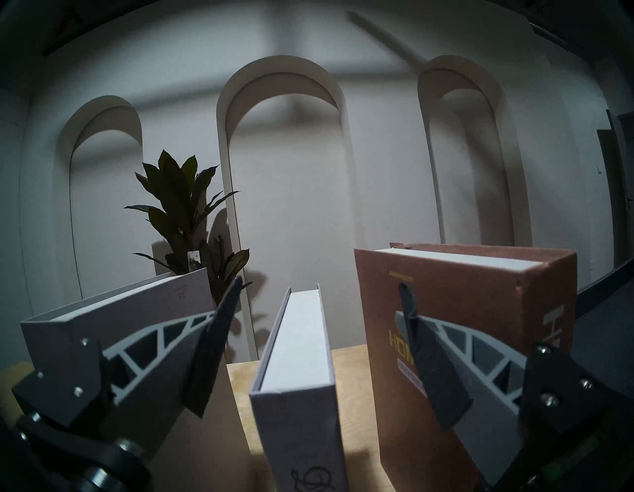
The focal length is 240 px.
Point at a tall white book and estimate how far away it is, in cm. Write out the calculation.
Location: (293, 395)
Edges: (250, 398), (335, 387)
Size in pixels = √((335 - 250)² + (398 - 387)²) = 86 px
True size ≈ 2.9 cm
Distance = focal length · true size / size in pixels = 240 · 2.9 / 86 = 8.1 cm
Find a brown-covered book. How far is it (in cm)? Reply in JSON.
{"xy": [514, 294], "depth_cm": 7.2}
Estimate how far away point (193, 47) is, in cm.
133.7
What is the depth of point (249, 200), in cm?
159.3
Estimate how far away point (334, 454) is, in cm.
7.9
